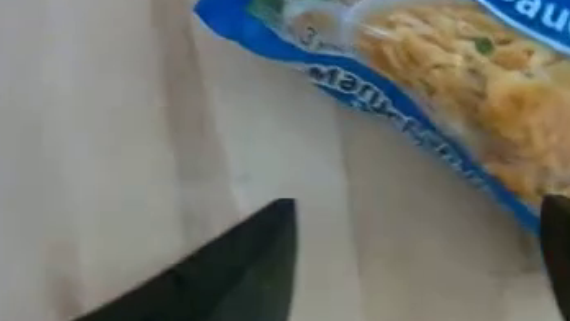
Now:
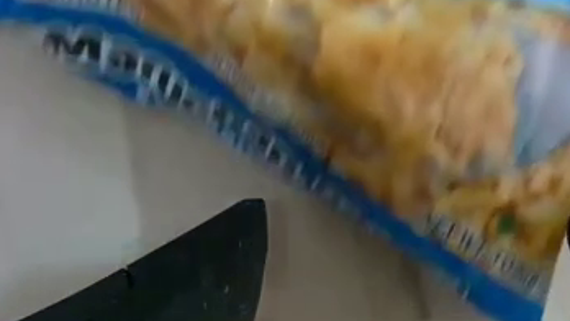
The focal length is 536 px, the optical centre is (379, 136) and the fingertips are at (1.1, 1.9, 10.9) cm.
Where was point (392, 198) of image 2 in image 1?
[520, 191]
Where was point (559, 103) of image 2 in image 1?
out of view
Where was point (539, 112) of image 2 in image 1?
out of view
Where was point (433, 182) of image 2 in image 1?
[548, 183]
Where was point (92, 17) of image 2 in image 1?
[339, 62]
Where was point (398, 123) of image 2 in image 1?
[530, 145]
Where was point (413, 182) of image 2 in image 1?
[535, 182]
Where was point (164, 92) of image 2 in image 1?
[373, 104]
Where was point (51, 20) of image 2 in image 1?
[316, 63]
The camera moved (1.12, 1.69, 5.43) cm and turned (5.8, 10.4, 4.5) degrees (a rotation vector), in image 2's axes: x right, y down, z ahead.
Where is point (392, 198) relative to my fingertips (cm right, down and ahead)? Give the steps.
Match in image 1: (520, 191)
Lens distortion: small
With the camera's turn undone = (520, 191) rotated by (-5.8, -10.4, -4.5) degrees = (427, 237)
Parallax in y = 237 − 198 = 39 px
Pixels from centre = 237 − 136 = 101 px
Depth = (focal length × move down − pixels from centre × move ahead) / parallax = (536 × 1.69 − 101 × 5.43) / 39 = (905.84 − 548.43) / 39 = 357.41 / 39 = 9.2 cm
Right of the camera = (x − centre x) × depth / focal length = (392 − 379) × 9.2 / 536 = 0.2 cm
Down from the camera = (y − centre y) × depth / focal length = (198 − 136) × 9.2 / 536 = 1.1 cm
From the fingertips = (right, down, depth) − fingertips = (0.2, 1.1, 9.2) − (1.1, 1.9, 10.9) = (-0.9, -0.8, -1.7) cm
Between the fingers? maybe
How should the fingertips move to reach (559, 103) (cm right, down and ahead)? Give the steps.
Match in image 1: out of view, so can't triangulate
Estimated depth ≈ 9.9 cm
Right of the camera = (x − centre x) × depth / focal length = (559 − 379) × 9.9 / 536 = 3.3 cm
Down from the camera = (y − centre y) × depth / focal length = (103 − 136) × 9.9 / 536 = -0.6 cm
From the fingertips = (right, down, depth) − fingertips = (3.3, -0.6, 9.9) − (1.1, 1.9, 10.9) = (2.2, -2.5, -1.0) cm
Between the fingers? no
